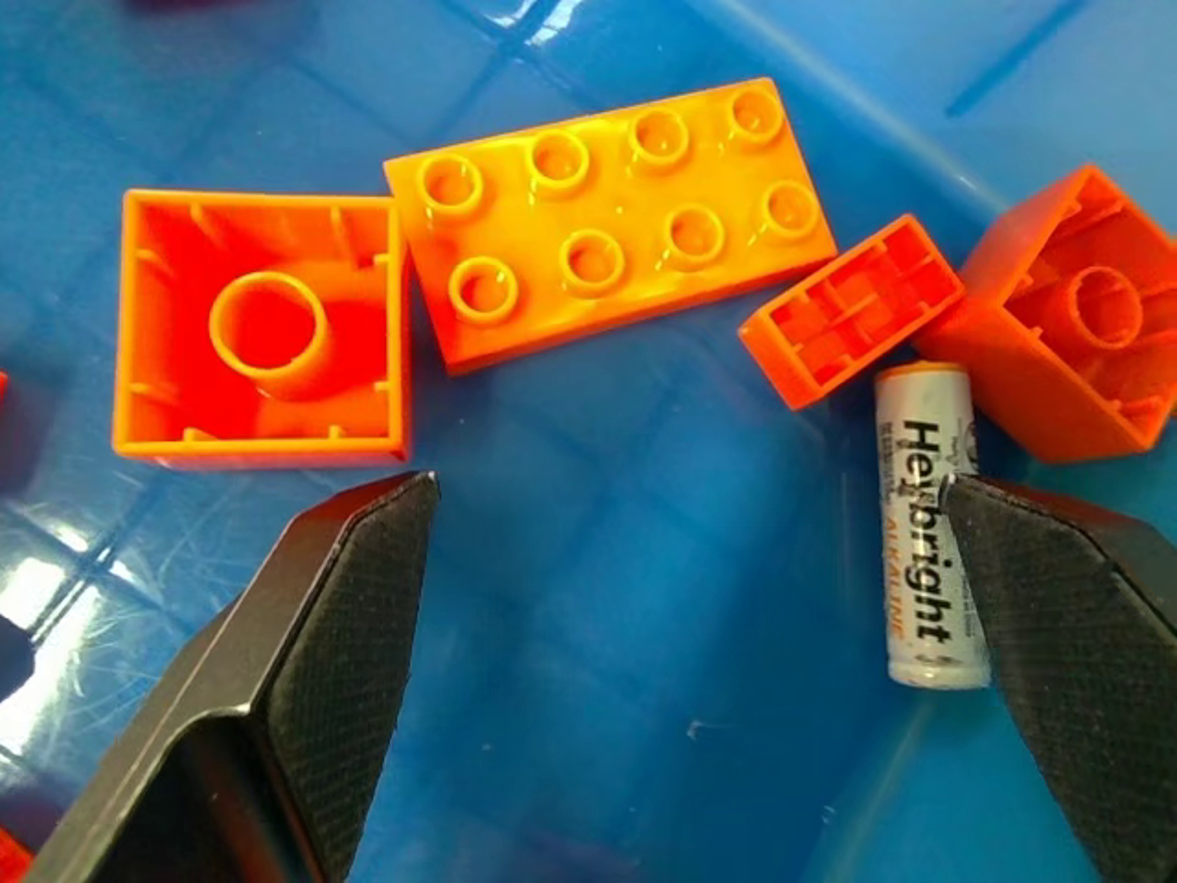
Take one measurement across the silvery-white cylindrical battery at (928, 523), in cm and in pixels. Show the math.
Physical size ≈ 4.9 cm
Edge pixels: (918, 363), (940, 688)
Apparent size = sqrt((940 - 918)^2 + (688 - 363)^2) = 326 px
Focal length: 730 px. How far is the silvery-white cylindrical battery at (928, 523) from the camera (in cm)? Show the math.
Distance = focal length * physical size / apparent size = 730 * 4.9 / 326 = 11.0 cm
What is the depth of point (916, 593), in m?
0.109
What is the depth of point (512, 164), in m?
0.114
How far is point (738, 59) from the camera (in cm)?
13.4
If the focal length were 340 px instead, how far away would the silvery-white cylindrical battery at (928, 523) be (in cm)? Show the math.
Distance = focal length * physical size / apparent size = 340 * 4.9 / 326 = 5.1 cm
